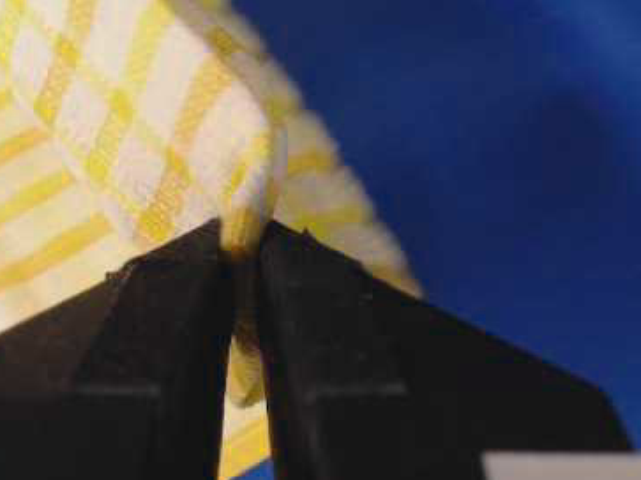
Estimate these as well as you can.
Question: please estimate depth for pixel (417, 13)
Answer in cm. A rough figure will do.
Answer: Approx. 24 cm

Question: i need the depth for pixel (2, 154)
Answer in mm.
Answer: Approx. 242 mm

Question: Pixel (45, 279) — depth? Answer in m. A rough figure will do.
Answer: Approx. 0.23 m

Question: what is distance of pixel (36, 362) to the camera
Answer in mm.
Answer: Approx. 92 mm

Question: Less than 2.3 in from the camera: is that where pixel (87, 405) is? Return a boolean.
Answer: False

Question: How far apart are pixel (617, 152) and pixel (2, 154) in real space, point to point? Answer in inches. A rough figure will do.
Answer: Approx. 5 in

